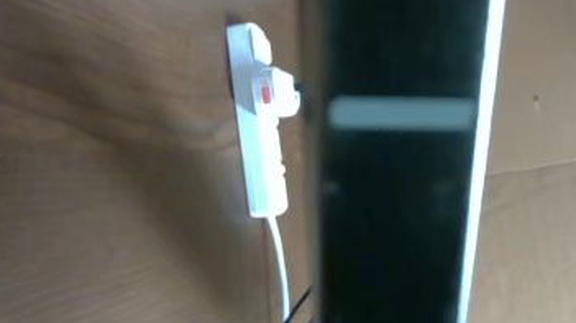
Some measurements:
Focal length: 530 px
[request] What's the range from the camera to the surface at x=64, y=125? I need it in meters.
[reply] 0.338
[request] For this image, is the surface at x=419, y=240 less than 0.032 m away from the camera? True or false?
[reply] False
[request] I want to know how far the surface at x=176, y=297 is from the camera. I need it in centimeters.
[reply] 42.5
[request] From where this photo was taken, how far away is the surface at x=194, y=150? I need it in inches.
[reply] 19.0
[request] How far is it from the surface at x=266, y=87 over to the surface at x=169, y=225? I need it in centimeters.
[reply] 18.2
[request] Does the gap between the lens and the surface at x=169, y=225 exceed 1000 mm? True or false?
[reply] False
